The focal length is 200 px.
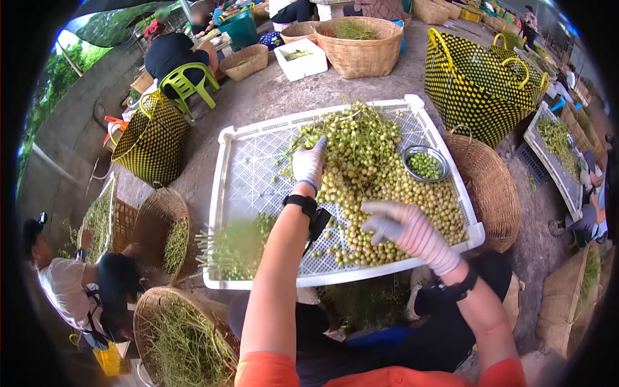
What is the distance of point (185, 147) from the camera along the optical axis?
1.195m

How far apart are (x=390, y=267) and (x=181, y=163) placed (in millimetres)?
1427

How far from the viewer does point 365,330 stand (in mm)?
501

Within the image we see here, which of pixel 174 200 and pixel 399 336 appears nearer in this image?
pixel 399 336

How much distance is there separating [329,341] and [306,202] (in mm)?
503

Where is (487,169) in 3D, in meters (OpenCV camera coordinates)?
(0.866, -0.127, 0.739)

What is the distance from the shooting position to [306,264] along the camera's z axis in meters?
0.509

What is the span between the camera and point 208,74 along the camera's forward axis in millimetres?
1323

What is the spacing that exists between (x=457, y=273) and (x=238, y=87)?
206.1 centimetres

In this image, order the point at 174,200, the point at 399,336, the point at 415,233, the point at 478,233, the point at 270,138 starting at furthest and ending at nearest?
1. the point at 174,200
2. the point at 270,138
3. the point at 399,336
4. the point at 478,233
5. the point at 415,233

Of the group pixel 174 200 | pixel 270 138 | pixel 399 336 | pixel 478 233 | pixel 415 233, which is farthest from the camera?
pixel 174 200

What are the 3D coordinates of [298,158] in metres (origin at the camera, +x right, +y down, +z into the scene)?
(-0.048, -0.084, 0.454)

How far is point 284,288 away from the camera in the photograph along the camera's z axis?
245 millimetres

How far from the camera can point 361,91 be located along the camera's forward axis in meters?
1.210

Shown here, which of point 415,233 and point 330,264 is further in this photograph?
point 330,264

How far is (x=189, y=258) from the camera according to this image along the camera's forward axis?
2.147 ft

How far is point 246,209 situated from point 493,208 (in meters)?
1.103

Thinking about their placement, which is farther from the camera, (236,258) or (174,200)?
(174,200)

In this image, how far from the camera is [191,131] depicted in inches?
49.89

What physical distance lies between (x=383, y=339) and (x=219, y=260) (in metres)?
0.564

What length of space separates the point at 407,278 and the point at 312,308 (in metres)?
0.386

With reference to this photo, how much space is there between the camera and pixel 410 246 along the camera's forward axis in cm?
25.3

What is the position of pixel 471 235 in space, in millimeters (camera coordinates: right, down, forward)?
(435, 116, 433)
